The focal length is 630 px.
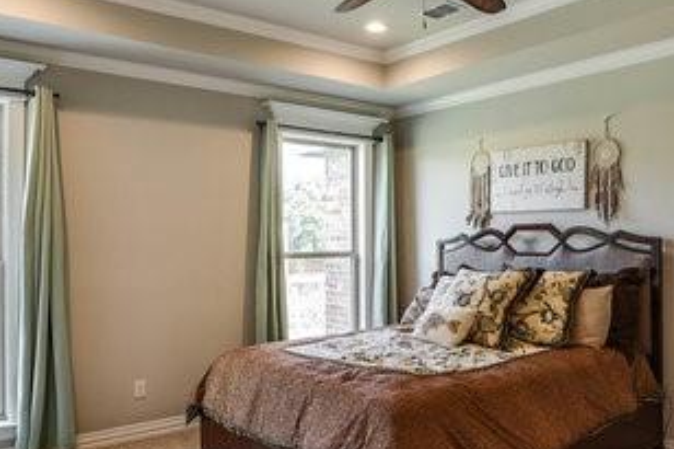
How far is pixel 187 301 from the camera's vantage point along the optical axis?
463cm

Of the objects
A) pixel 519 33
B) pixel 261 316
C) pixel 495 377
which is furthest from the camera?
pixel 261 316

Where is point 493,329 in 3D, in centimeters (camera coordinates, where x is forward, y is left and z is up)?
(373, -96, -64)

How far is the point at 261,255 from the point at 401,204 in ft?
4.93

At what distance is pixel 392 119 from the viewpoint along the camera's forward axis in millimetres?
5735

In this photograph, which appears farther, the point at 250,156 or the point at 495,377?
the point at 250,156

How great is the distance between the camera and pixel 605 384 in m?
3.28

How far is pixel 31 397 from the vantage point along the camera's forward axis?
12.9 ft

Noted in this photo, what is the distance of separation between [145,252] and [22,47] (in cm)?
143

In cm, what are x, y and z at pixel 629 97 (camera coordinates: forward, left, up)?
(395, -190, 82)

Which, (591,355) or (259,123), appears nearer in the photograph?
(591,355)

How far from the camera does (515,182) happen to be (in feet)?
15.2

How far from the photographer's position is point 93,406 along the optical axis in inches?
167

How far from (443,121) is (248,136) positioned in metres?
1.62

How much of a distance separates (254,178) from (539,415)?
9.40 feet

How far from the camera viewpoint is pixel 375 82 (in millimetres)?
4997

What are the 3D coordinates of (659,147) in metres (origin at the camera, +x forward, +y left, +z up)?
(3.77, -2.03, 0.48)

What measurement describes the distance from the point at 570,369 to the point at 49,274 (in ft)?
10.1

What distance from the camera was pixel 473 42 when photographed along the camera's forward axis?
4.24 metres

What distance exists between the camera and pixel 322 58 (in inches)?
186

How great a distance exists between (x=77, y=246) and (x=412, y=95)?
2715 mm

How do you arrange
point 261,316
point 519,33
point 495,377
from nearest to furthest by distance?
point 495,377, point 519,33, point 261,316
